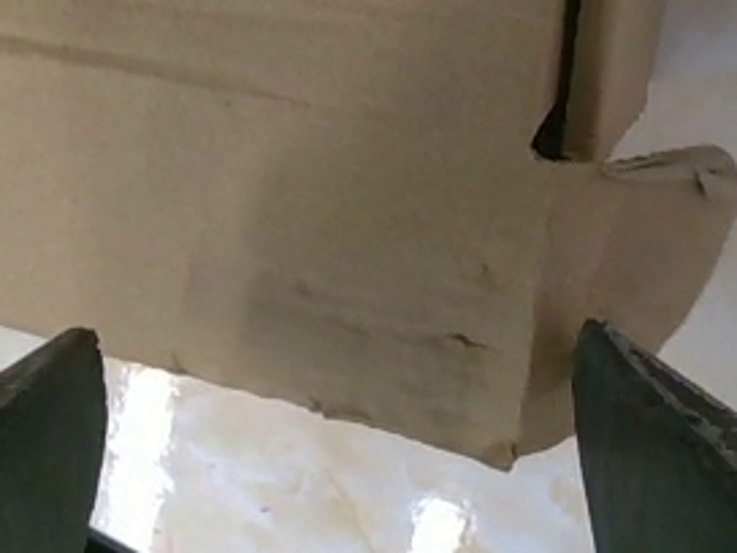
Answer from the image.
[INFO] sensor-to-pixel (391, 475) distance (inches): 9.5
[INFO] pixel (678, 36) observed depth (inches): 7.2
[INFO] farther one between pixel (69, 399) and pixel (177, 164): pixel (177, 164)
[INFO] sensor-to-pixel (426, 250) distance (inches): 5.9
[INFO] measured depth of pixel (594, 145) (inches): 5.6
